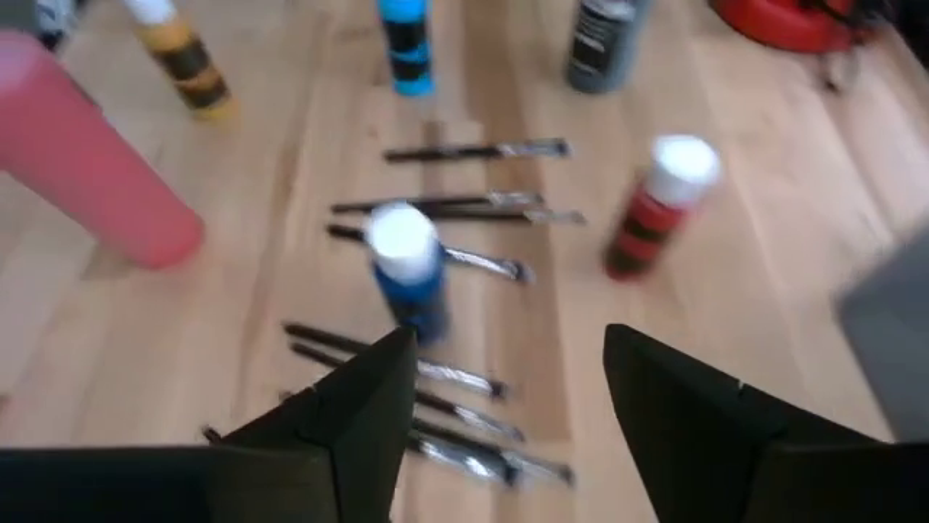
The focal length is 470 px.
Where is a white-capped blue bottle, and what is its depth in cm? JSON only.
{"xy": [401, 237], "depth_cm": 19.3}
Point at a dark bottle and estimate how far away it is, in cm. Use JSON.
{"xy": [601, 22], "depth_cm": 31.7}
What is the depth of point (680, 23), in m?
0.413
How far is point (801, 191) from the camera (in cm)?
32.4
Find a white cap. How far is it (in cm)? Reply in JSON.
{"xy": [685, 159], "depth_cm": 21.1}
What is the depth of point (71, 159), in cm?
21.6
